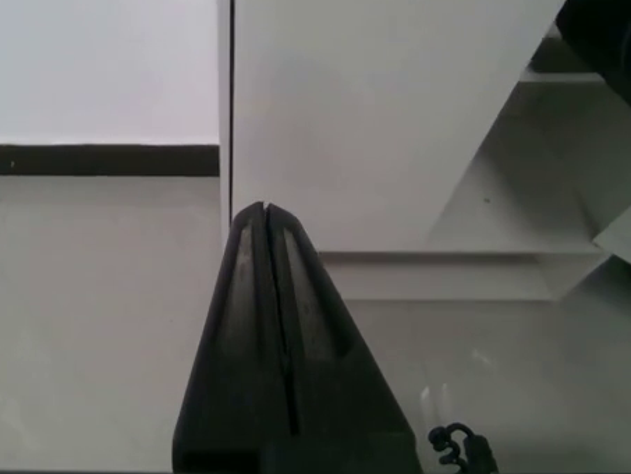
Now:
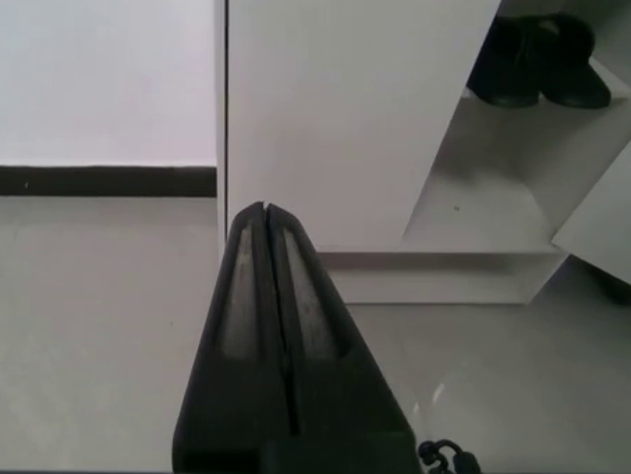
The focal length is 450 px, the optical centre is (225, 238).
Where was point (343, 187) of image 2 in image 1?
[364, 186]
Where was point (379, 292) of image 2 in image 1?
[395, 288]
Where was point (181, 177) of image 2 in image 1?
[180, 157]
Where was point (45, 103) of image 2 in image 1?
[25, 76]
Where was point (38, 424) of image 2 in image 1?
[28, 435]
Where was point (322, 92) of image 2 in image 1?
[346, 81]
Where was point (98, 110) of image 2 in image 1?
[85, 84]
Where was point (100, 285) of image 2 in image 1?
[93, 278]
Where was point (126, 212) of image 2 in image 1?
[120, 195]
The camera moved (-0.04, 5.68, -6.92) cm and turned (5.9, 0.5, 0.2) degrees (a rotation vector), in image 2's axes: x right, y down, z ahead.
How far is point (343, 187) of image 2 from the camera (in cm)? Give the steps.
Same point in image 1: (364, 186)
Lens distortion: small
Without the rotation = (364, 186) rotated by (-5.9, -0.5, -0.2) degrees = (359, 232)
Disparity in y = 232 − 187 = 45 px
Pixels from centre = 232 − 238 = -6 px
Depth = (focal length × move down − pixels from centre × move ahead) ÷ disparity = (450 × 5.68 − (-6) × (-6.92)) ÷ 45 = (2556 − 41.52) ÷ 45 = 2514.48 ÷ 45 = 55.9 cm
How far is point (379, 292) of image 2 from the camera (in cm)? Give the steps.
Same point in image 1: (395, 288)
Lens distortion: small
Without the rotation = (395, 288) rotated by (-5.9, -0.5, -0.2) degrees = (394, 335)
Disparity in y = 335 − 292 = 43 px
Pixels from centre = 335 − 238 = 97 px
Depth = (focal length × move down − pixels from centre × move ahead) ÷ disparity = (450 × 5.68 − 97 × (-6.92)) ÷ 43 = (2556 − (-671.24)) ÷ 43 = 3227.24 ÷ 43 = 75.1 cm
